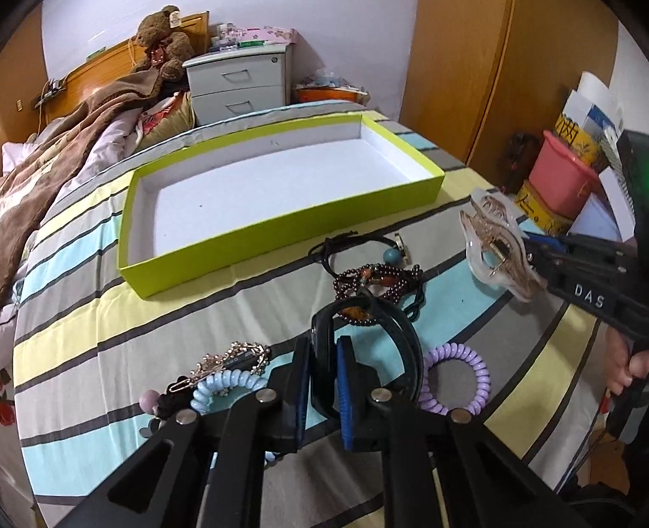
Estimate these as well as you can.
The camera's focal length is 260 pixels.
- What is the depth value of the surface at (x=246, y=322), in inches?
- Roughly 6 in
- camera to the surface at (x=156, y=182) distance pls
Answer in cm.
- Roughly 23 cm
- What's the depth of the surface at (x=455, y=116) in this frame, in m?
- Roughly 0.72 m
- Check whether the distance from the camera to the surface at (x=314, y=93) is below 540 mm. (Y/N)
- N
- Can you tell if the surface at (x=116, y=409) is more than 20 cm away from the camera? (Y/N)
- N
